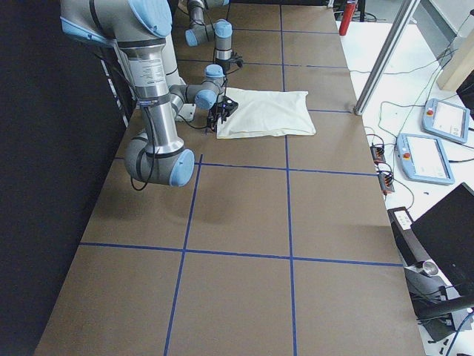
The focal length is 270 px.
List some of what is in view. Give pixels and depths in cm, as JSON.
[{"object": "metal cup", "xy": [430, 268], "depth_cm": 106.0}, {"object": "black power adapter box", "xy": [411, 250], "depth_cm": 106.7}, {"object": "red cylinder", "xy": [348, 15], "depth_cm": 197.5}, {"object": "black monitor", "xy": [446, 232], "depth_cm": 87.0}, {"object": "aluminium frame post", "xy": [392, 44], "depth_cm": 111.5}]
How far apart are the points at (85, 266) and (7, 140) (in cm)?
49.9
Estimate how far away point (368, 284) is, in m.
0.952
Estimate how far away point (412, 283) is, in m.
1.006
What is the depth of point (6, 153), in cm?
72.8
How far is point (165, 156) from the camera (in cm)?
78.0
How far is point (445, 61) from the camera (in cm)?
169.1
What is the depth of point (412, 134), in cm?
147.8
